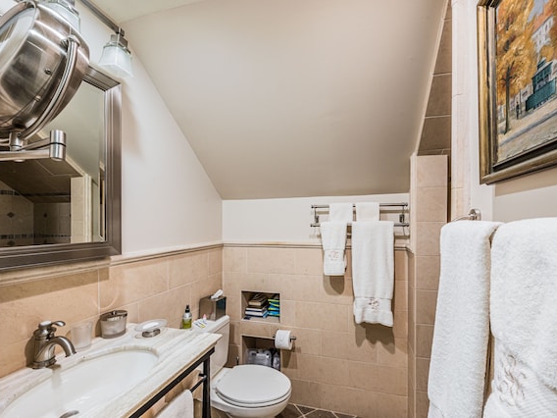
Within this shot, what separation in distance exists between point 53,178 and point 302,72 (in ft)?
4.18

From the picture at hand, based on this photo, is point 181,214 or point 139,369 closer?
point 139,369

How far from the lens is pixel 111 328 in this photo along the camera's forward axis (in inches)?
49.5

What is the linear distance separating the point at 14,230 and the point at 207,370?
87 centimetres

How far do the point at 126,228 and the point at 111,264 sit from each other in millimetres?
193

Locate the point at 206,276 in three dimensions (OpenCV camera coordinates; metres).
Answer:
(-0.55, 0.51, 2.17)

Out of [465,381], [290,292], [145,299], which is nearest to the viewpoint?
[465,381]

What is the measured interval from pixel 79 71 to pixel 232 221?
1697mm

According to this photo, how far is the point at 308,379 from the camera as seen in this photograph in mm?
2215

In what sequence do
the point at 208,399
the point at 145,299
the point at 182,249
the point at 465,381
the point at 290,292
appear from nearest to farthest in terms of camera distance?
the point at 465,381
the point at 208,399
the point at 145,299
the point at 182,249
the point at 290,292

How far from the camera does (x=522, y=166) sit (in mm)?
587

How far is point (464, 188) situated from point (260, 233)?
1.71 metres

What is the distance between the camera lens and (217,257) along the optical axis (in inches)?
92.9

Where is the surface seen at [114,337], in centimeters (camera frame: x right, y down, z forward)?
(-72, 56, 127)

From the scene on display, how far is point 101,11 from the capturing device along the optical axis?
1.35 m

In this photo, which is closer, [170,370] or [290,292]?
[170,370]

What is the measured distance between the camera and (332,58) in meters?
1.48

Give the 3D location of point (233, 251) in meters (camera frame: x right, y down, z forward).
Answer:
(-0.38, 0.37, 2.44)

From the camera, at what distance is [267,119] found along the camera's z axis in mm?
1830

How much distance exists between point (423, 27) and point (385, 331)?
6.25ft

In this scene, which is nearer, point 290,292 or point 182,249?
point 182,249

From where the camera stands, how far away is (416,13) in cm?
128

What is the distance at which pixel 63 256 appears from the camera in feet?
3.71
